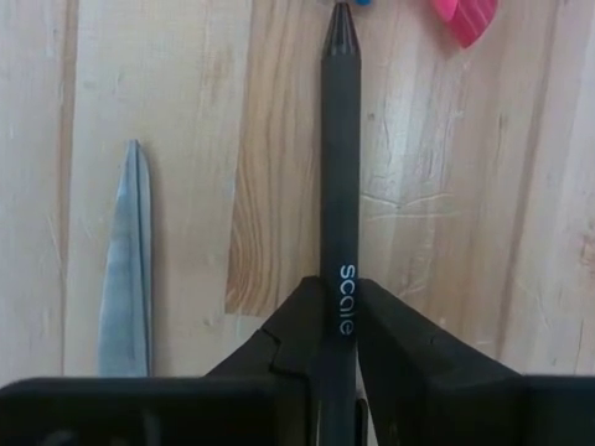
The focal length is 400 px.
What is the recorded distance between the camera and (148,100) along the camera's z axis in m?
0.09

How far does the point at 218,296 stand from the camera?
9.5 centimetres

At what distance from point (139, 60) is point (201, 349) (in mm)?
68

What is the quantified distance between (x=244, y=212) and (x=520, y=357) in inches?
3.01

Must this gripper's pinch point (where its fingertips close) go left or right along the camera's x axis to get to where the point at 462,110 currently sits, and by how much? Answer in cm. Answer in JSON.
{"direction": "right", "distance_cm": 2.6}

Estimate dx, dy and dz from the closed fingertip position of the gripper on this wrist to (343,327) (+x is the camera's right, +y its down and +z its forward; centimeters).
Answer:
(0.0, 0.4, -1.8)

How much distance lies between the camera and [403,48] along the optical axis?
8.8cm

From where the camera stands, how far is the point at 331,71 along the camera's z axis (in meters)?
0.09

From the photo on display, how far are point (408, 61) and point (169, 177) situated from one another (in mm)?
59

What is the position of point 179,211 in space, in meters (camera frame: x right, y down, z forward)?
(-0.027, -0.003, 0.092)

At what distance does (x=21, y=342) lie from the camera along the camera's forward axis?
97 millimetres

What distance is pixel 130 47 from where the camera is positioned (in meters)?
0.09

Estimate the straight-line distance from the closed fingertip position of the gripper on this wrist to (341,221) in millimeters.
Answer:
29

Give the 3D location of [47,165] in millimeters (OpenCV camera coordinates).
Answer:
(-56, -13, 90)

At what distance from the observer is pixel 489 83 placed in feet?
0.29

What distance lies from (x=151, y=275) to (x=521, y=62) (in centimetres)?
9.6

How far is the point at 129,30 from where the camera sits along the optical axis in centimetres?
8.6

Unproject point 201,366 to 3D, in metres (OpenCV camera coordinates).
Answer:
(-0.024, 0.035, 0.098)

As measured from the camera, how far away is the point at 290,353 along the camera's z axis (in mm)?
65

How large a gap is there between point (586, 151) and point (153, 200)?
100mm

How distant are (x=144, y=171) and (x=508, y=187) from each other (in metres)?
0.08
